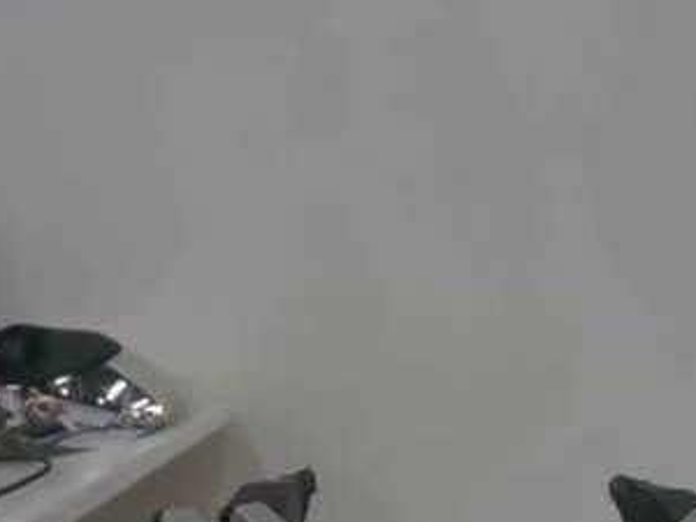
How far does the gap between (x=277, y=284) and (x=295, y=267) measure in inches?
0.92

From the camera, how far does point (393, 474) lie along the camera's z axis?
27.31 inches

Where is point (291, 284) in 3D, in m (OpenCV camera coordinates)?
(-0.050, 0.022, 0.713)

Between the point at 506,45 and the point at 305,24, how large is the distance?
0.182 m

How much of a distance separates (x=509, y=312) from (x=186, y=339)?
0.999ft

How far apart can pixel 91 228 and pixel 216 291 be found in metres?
0.138

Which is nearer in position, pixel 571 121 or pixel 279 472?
pixel 571 121

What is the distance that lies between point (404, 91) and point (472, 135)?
72mm

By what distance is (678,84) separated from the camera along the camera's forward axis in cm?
62.4

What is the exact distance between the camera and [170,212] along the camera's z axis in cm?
74.1

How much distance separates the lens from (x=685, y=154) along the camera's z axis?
62.3 cm

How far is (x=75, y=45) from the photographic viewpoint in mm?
760

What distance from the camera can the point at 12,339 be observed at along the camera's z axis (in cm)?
69.7

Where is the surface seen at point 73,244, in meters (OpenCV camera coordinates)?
(-0.260, -0.014, 0.767)

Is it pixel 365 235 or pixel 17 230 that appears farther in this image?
pixel 17 230

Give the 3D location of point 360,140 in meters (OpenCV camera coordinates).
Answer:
(0.013, -0.107, 0.694)

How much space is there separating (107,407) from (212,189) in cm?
21.5

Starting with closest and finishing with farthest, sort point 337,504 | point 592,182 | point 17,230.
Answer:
point 592,182
point 337,504
point 17,230

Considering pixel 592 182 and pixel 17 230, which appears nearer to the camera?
pixel 592 182

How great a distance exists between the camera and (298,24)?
0.705 m

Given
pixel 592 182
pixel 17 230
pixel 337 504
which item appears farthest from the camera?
pixel 17 230

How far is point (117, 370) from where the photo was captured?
69.1 centimetres

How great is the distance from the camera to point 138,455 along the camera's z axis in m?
0.587
